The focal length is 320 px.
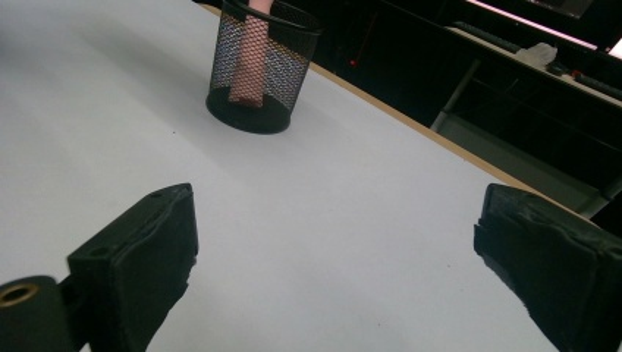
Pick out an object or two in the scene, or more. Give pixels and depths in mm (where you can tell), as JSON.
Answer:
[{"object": "pink handle", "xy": [247, 62], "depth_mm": 251}, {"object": "mesh cup", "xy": [267, 62]}]

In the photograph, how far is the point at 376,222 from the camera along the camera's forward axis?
24.3cm

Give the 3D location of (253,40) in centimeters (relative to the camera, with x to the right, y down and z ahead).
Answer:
(-4.3, -10.3, 24.1)

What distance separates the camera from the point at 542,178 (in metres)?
1.481

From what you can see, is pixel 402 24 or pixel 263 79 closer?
pixel 263 79

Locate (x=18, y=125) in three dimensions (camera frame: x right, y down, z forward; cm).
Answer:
(-18.6, -3.2, 20.1)

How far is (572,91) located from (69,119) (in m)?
1.164

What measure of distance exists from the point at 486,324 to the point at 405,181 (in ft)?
0.472

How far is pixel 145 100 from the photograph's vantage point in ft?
0.890

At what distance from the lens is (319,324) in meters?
0.161

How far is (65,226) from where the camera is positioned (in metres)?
0.158

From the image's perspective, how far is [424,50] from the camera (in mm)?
1600

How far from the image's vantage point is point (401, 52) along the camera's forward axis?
1.681 meters

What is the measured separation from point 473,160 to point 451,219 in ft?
0.742

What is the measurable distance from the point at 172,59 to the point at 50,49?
0.349 feet

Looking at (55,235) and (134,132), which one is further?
(134,132)

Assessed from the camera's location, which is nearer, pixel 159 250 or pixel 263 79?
pixel 159 250

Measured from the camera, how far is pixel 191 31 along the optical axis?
44.9 centimetres
